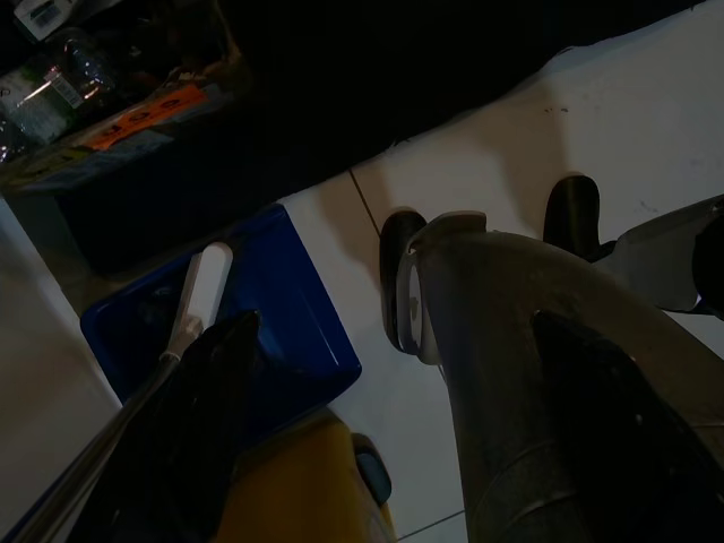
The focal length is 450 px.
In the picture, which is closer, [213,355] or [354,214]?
[213,355]

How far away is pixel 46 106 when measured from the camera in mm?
387

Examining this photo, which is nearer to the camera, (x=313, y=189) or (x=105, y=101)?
(x=105, y=101)

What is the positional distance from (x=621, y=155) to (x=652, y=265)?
32.4cm

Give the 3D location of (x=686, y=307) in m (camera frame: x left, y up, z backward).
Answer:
(-0.249, -0.028, -0.346)

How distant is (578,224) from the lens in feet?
2.021

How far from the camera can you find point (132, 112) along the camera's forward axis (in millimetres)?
409

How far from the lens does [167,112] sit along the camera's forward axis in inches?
17.57

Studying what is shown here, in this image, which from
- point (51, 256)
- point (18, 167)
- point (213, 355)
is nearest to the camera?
point (213, 355)

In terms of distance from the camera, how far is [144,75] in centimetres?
42.0

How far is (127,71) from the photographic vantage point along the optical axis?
0.413 metres

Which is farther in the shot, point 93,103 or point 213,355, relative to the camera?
point 93,103

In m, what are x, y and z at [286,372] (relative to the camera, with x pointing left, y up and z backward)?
(0.108, -0.144, -0.645)

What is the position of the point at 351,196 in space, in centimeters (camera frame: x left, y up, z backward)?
(1.6, 10.2, -61.8)

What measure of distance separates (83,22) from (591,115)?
0.609m

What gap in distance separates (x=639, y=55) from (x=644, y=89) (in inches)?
1.77

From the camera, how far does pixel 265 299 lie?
62.3cm

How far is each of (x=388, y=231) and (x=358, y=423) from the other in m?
0.293

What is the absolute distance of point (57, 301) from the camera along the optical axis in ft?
1.809

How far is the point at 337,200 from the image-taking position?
61.8 cm

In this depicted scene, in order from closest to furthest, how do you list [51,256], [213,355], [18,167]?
[213,355] → [18,167] → [51,256]

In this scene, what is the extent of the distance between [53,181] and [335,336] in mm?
384

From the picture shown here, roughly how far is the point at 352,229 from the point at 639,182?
1.369 feet
